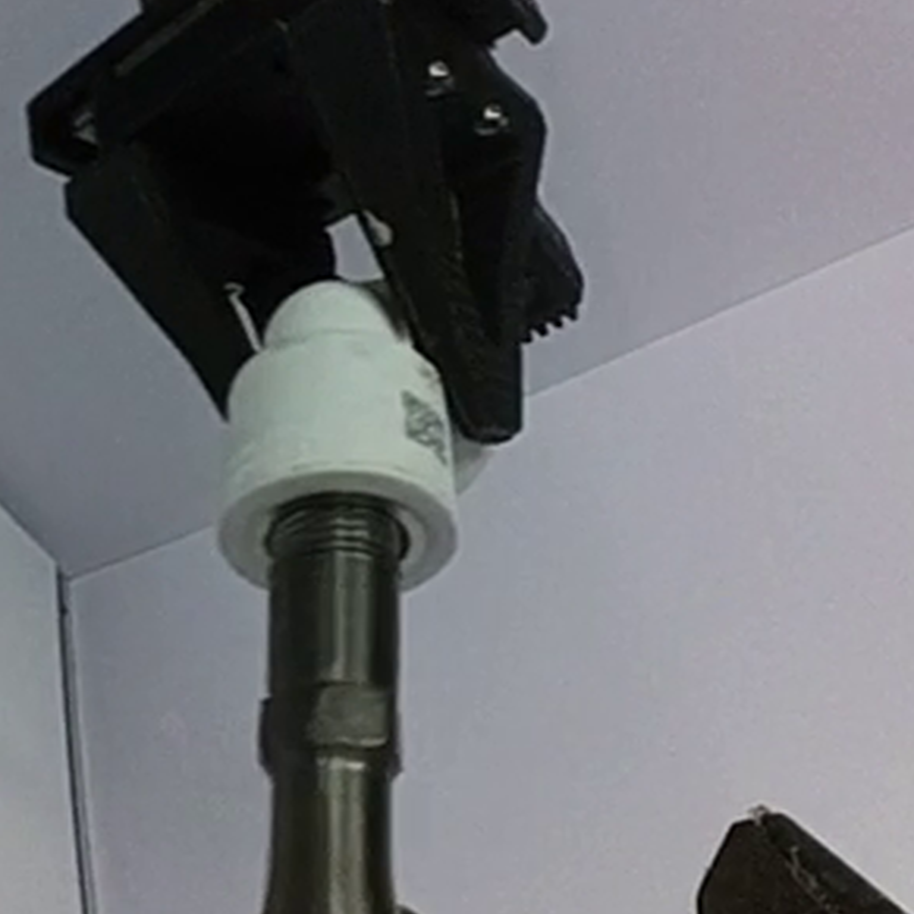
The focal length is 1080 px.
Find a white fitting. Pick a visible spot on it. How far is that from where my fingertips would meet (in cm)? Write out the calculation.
Where the fingertips would meet: at (336, 889), depth ~ 9.4 cm
White fitting: at (340, 409), depth ~ 15.8 cm
Forward = object depth - fingertip depth = 15.8 - 9.4 = 6.4 cm
Right of the fingertips ~ 0.2 cm
Down from the fingertips ~ -4.2 cm
Total distance = sqrt(forward**2 + right**2 + down**2) = sqrt(6.4**2 + 0.2**2 + (-4.2)**2) = 7.7 cm
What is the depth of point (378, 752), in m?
0.130
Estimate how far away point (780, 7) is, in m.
0.655
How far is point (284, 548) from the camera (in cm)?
15.2
